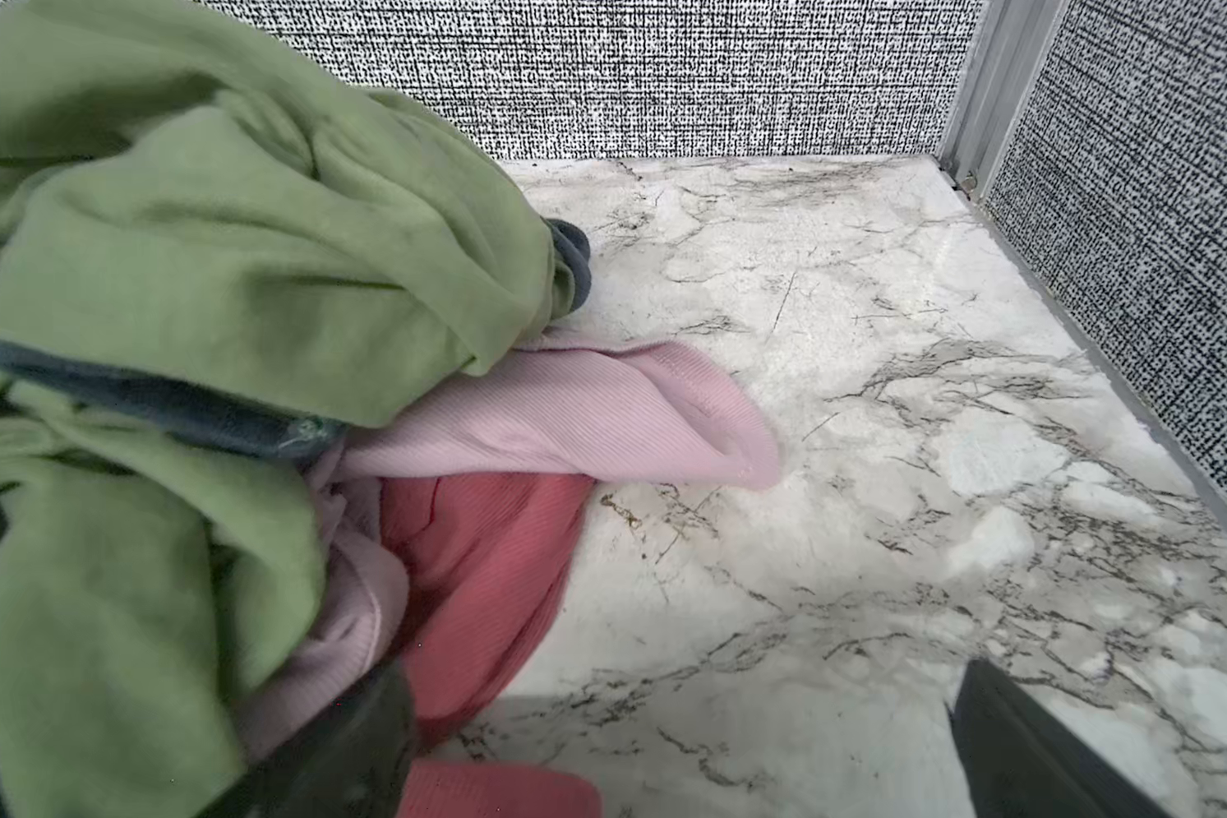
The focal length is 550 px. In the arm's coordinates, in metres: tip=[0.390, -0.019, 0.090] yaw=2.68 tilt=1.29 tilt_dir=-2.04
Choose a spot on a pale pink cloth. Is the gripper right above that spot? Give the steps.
Pale pink cloth: pixel (346, 642)
Going straight down, the gripper lands at: (678, 810)
Offset right in the image ≈ -0.078 m
Offset up in the image ≈ 0.022 m
Image right, in the arm's axes = (cos(yaw), sin(yaw)) = (cos(2.68), sin(2.68)) = (-0.895, 0.445)
Image up, in the arm's axes = (-sin(yaw), cos(yaw)) = (-0.445, -0.895)
Move = offset right × image right + offset up × image up = -0.078 × (-0.895, 0.445) + 0.022 × (-0.445, -0.895) = (0.060, -0.054) m
New position = tip + move = (0.390, -0.019) + (0.060, -0.054) = (0.450, -0.073) m
Length of the move = √(0.060² + (-0.054)²) = 0.081 m
Lined up (within 0.02 m)? 0.081 ≥ 0.02, so no
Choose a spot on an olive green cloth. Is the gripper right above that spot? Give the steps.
Olive green cloth: pixel (220, 221)
Going straight down, the gripper lands at: (678, 810)
Offset right in the image ≈ -0.085 m
Offset up in the image ≈ 0.059 m
Image right, in the arm's axes = (cos(yaw), sin(yaw)) = (cos(2.68), sin(2.68)) = (-0.895, 0.445)
Image up, in the arm's axes = (-sin(yaw), cos(yaw)) = (-0.445, -0.895)
Move = offset right × image right + offset up × image up = -0.085 × (-0.895, 0.445) + 0.059 × (-0.445, -0.895) = (0.050, -0.091) m
New position = tip + move = (0.390, -0.019) + (0.050, -0.091) = (0.440, -0.110) m
Length of the move = √(0.050² + (-0.091)²) = 0.104 m
Lined up (within 0.02 m)? 0.104 ≥ 0.02, so no
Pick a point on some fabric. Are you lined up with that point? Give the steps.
Fabric: pixel (483, 533)
Going straight down, the gripper lands at: (678, 810)
Offset right in the image ≈ -0.063 m
Offset up in the image ≈ 0.064 m
Image right, in the arm's axes = (cos(yaw), sin(yaw)) = (cos(2.68), sin(2.68)) = (-0.895, 0.445)
Image up, in the arm's axes = (-sin(yaw), cos(yaw)) = (-0.445, -0.895)
Move = offset right × image right + offset up × image up = -0.063 × (-0.895, 0.445) + 0.064 × (-0.445, -0.895) = (0.028, -0.085) m
New position = tip + move = (0.390, -0.019) + (0.028, -0.085) = (0.418, -0.104) m
Length of the move = √(0.028² + (-0.085)²) = 0.089 m
Lined up (within 0.02 m)? 0.089 ≥ 0.02, so no
